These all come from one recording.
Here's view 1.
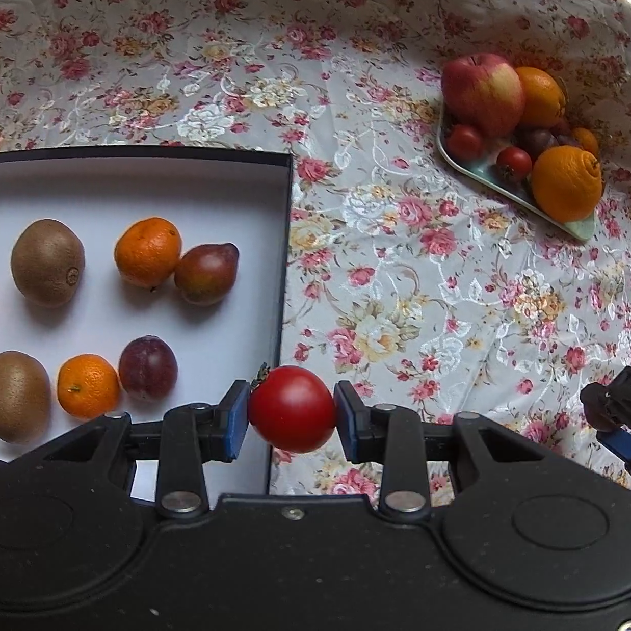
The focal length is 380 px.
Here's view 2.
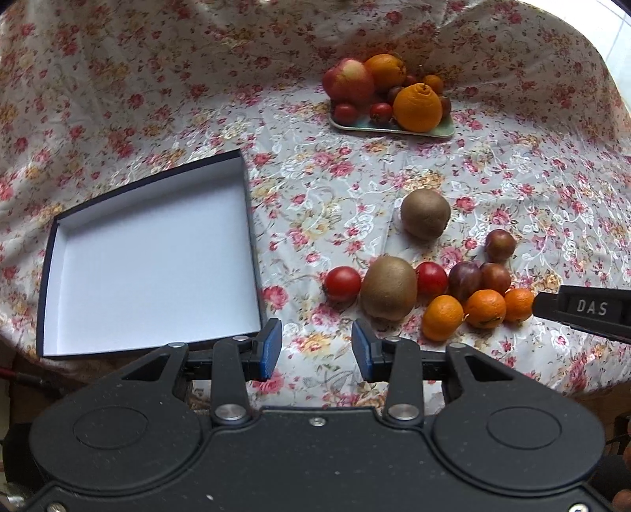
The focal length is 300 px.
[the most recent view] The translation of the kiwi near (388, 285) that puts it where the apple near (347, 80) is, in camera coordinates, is 2.2cm left, 26.0cm up and 9.5cm forward.
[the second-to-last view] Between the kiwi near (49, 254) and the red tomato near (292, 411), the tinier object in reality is the red tomato.
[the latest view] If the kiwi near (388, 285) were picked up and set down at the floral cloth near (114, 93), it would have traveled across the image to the left.
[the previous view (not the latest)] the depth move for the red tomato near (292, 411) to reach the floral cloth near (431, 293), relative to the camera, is farther
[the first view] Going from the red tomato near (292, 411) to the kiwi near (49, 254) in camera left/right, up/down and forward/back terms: 14.4cm left, 6.7cm up and 5.8cm forward.
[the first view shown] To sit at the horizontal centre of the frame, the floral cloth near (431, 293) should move left.
